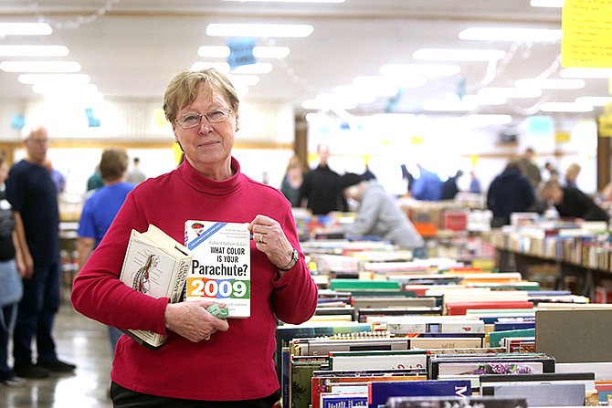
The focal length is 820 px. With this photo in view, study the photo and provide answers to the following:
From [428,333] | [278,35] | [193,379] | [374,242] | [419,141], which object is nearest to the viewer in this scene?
[193,379]

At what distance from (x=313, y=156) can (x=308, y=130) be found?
8.68 ft

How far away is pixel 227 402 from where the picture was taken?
2.17 metres

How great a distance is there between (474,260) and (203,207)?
751 centimetres

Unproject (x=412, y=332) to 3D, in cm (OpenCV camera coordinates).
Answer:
(36, 44, 280)

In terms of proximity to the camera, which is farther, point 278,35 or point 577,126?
point 577,126

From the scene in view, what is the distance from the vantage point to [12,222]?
225 inches

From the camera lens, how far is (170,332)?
7.09ft

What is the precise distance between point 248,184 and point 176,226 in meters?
0.26

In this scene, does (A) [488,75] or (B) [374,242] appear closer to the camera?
(B) [374,242]

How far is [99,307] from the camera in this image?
84.0 inches

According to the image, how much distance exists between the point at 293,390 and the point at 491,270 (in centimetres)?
285

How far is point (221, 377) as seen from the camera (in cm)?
215

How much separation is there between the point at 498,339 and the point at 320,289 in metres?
1.21

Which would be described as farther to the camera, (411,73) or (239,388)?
(411,73)

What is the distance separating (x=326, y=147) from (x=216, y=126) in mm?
8215

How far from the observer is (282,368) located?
8.32 feet

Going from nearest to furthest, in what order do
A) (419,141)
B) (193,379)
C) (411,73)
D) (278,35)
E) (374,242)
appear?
(193,379) < (374,242) < (278,35) < (411,73) < (419,141)

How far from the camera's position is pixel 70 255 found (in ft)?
37.7

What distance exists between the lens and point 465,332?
2717 millimetres

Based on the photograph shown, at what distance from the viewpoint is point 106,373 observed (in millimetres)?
6414

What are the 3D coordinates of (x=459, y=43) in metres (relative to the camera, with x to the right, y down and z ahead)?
(2.17, -2.26, 11.56)

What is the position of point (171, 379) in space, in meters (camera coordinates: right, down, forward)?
(-0.35, 0.46, 2.15)
